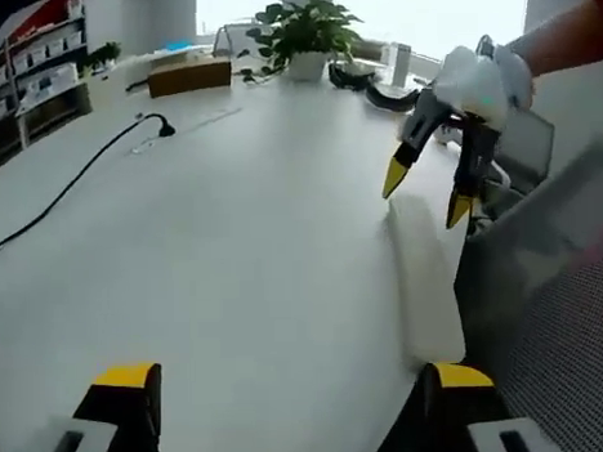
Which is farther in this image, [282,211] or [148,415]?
[282,211]

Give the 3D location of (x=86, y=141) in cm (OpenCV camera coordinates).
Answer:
(-56.9, -23.7, 53.4)

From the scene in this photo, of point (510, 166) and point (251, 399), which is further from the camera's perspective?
point (510, 166)

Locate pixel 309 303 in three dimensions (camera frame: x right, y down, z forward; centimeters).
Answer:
(0.8, 7.3, 25.1)

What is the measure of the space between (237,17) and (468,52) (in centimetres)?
408.0

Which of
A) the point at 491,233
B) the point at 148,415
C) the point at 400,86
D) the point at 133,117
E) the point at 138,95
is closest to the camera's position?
the point at 148,415

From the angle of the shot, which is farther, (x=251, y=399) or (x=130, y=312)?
(x=130, y=312)

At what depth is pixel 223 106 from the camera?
0.673 m

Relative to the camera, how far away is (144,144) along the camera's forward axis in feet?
1.613

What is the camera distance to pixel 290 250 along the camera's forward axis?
299 millimetres

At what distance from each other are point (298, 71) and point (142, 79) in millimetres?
4410

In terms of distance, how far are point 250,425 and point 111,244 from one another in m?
0.270

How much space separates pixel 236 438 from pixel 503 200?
138.9 cm

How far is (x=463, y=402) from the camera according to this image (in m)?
0.063

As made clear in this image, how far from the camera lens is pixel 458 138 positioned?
1.876 feet

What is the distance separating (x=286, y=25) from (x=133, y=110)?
617 mm

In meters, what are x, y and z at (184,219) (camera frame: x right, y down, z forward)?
(-0.148, -0.010, 0.326)

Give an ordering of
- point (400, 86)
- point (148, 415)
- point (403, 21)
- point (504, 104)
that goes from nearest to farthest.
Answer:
point (148, 415), point (504, 104), point (400, 86), point (403, 21)

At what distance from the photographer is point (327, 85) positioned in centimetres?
92.6

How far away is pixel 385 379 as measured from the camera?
19.6 cm

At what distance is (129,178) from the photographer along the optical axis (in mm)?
395

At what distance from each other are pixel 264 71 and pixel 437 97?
2.561ft

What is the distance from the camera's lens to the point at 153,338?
207mm
